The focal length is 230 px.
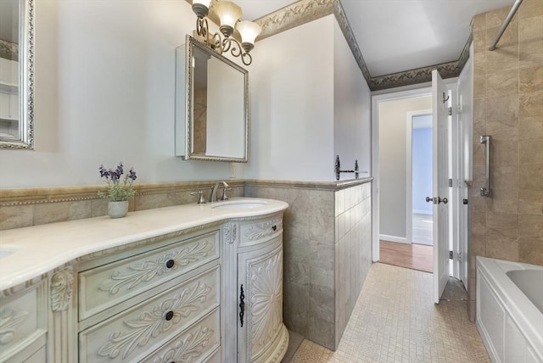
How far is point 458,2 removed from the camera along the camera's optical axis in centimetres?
167

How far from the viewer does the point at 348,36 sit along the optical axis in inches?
74.2

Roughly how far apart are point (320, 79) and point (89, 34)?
1.30m

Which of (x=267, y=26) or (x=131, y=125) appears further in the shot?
(x=267, y=26)

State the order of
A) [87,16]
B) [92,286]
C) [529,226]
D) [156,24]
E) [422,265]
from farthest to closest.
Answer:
[422,265] → [529,226] → [156,24] → [87,16] → [92,286]

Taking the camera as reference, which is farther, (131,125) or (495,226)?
(495,226)

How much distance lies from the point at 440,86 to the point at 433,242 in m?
1.50

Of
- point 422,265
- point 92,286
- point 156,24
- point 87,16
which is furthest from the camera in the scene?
point 422,265

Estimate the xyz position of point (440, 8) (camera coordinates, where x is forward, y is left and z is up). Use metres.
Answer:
(1.74, -1.30, 1.33)

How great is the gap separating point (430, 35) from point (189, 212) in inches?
100

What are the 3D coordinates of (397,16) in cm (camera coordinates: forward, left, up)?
(180, -100, 131)

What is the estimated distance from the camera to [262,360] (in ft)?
4.13

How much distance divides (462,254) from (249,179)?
7.92ft

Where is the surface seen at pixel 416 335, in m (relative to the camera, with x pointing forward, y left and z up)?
(1.68, -1.08, -1.15)

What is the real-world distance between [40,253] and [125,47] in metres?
1.08

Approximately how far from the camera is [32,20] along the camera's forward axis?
0.88 m

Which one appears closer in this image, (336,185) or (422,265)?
(336,185)

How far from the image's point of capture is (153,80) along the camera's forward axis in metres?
1.30

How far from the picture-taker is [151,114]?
129 cm

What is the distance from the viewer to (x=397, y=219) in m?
3.81

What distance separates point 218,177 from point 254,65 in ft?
3.26

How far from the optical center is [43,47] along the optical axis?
0.92 metres

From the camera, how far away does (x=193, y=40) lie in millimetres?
1396
